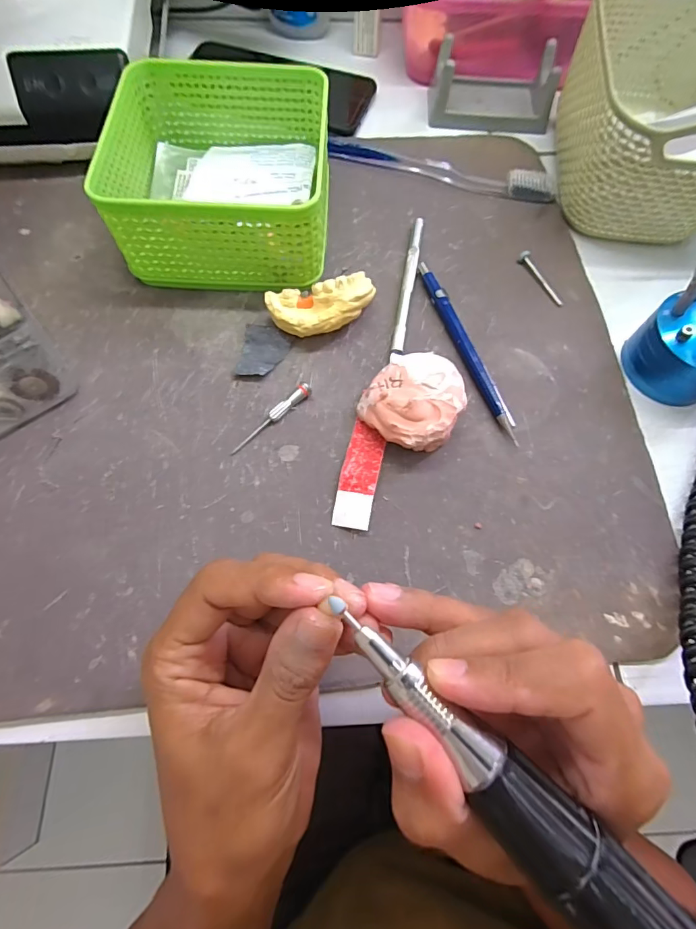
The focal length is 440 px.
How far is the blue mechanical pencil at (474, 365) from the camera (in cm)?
27.9
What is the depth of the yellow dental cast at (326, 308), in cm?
27.3
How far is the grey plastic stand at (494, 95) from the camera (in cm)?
35.9
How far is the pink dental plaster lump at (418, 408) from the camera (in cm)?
25.3
